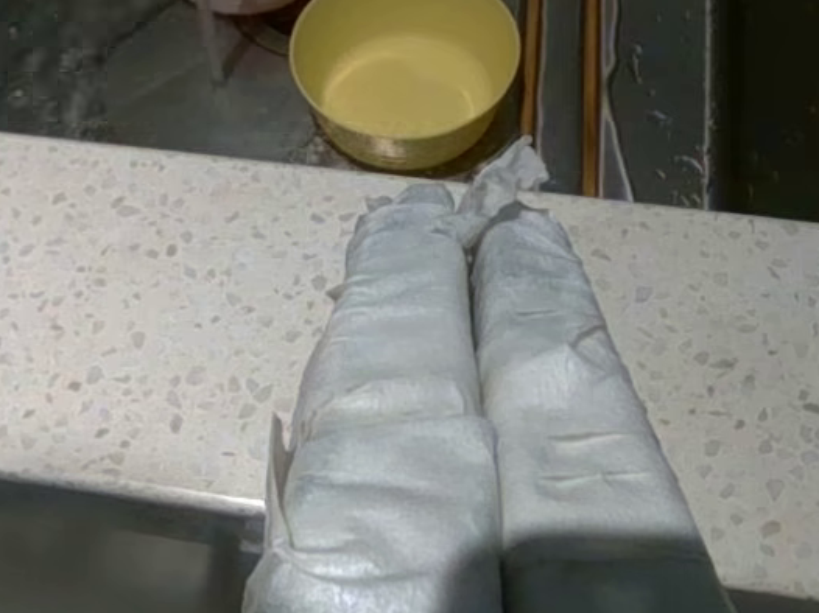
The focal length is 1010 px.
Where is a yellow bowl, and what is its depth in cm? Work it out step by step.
Pixel: (400, 47)
Edge pixels: (304, 12), (494, 110)
Span in pixels = sqrt((494 - 304)**2 + (110 - 12)**2) = 214 px
Actual span ~ 12.0 cm
Distance from the camera = focal length * actual span / span in pixels = 1010 * 12.0 / 214 = 56.6 cm
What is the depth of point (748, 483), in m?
0.239
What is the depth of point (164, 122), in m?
0.592
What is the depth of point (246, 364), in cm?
25.8
